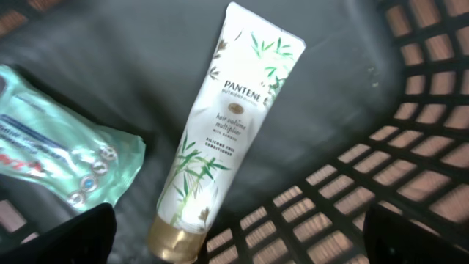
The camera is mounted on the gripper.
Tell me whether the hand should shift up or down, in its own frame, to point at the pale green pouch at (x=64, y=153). It's down.
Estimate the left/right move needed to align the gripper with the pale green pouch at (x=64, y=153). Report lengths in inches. Close to 5.2 inches to the left.
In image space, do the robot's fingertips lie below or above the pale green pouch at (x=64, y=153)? The robot's fingertips appear below the pale green pouch at (x=64, y=153) in the camera image.
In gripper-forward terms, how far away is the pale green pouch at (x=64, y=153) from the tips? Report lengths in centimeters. 8.6 centimeters from the fingertips.
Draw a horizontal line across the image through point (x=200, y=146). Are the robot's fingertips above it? No.
